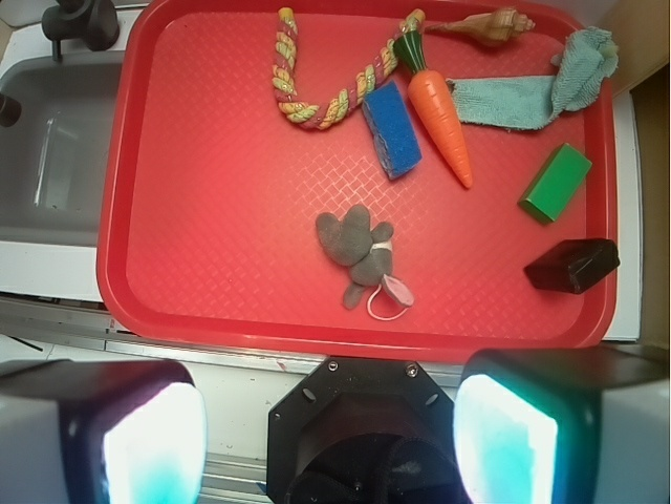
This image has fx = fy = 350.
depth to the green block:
10.3 inches
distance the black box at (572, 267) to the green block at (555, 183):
3.0 inches
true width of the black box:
2.3 inches
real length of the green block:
2.6 inches
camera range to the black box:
8.9 inches
